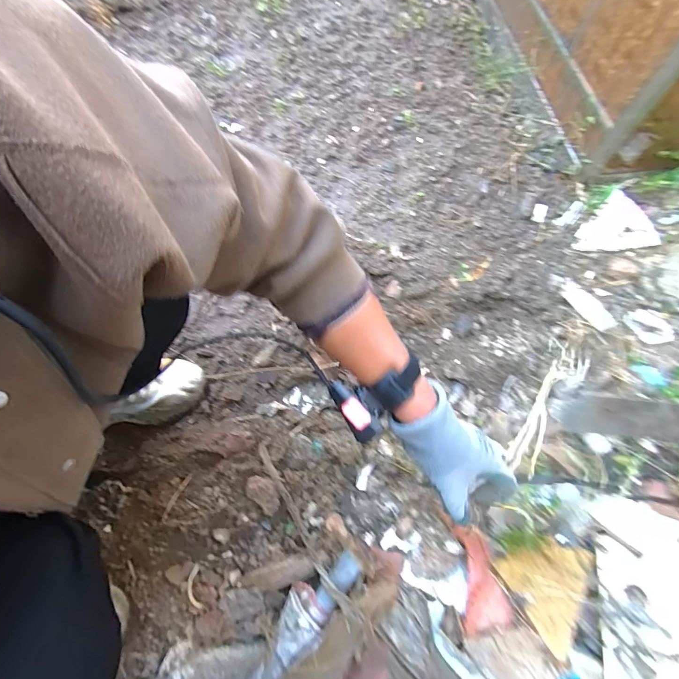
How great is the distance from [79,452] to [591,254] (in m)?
0.81

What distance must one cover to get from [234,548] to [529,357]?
0.54 meters

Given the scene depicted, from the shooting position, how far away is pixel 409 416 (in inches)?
14.25

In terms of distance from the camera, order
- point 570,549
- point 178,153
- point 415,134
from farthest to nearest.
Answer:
point 415,134 > point 570,549 > point 178,153

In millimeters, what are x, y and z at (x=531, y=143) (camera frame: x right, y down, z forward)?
(415, -422, 763)

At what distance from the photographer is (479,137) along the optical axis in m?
0.80

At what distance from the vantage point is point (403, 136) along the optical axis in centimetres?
82.8

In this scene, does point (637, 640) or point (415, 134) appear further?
point (415, 134)

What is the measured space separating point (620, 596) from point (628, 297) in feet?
1.53

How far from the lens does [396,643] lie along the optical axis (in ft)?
1.38

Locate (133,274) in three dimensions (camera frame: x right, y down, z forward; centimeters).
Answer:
(-8.5, -2.7, 15.5)

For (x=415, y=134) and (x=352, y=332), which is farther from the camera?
(x=415, y=134)

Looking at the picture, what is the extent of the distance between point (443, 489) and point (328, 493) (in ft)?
0.73

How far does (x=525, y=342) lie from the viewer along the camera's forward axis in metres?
0.61

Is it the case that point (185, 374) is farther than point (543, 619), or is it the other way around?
point (185, 374)

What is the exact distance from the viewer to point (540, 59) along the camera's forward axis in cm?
78.9

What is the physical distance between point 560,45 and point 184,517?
111.8cm

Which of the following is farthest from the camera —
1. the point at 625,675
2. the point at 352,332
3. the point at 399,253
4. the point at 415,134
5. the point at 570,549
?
the point at 415,134

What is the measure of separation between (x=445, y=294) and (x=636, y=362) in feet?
1.05

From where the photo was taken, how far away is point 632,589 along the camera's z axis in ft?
1.43

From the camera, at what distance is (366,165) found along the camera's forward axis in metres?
0.82

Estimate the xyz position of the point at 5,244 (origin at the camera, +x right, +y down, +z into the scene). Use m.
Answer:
(-0.143, -0.041, 0.163)

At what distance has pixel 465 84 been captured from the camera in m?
0.86
